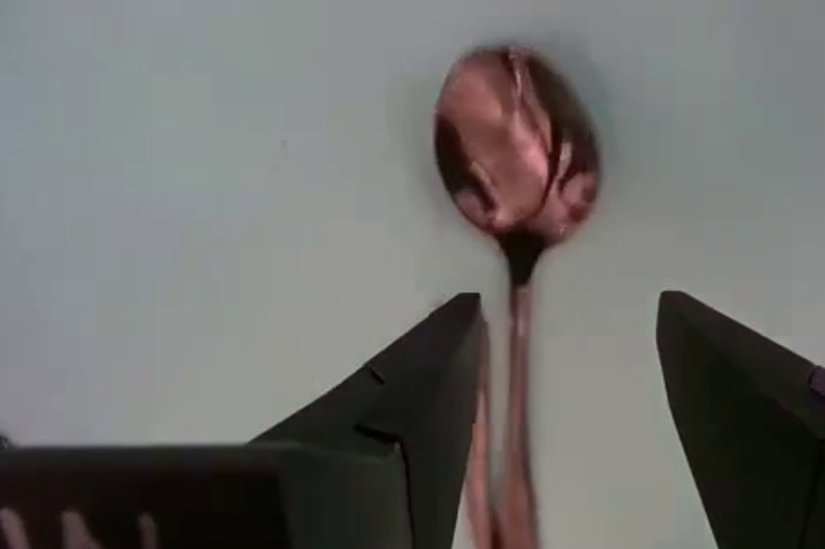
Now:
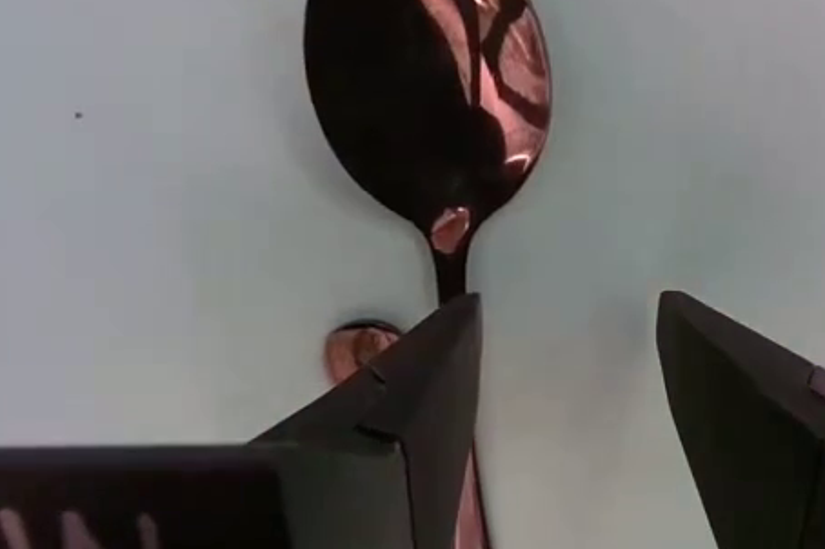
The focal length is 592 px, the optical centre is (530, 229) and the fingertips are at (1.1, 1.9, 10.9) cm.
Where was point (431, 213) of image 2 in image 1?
[510, 238]
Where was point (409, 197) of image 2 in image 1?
[495, 227]
